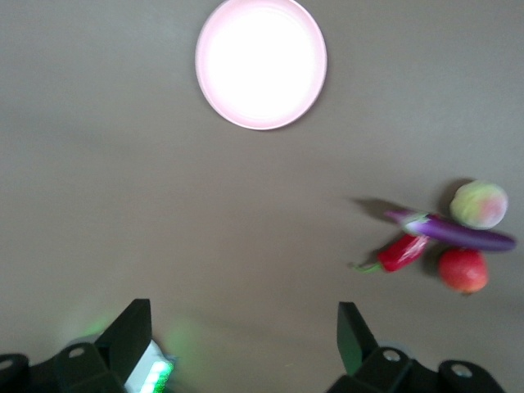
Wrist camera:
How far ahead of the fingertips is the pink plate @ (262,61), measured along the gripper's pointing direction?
359 mm or so.
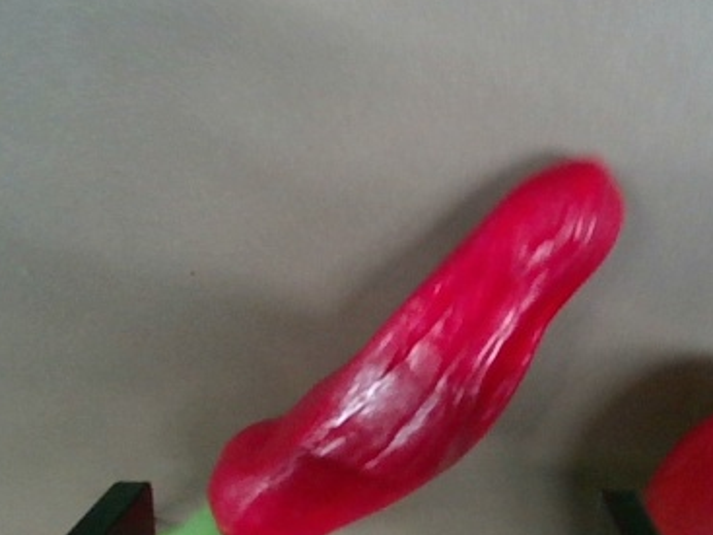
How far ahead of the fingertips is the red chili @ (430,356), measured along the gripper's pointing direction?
21 mm or so.
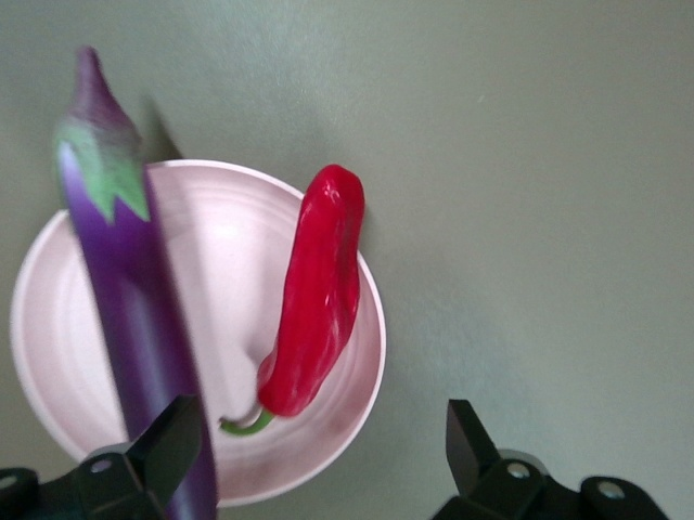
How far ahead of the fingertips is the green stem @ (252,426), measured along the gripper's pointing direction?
88 mm or so.
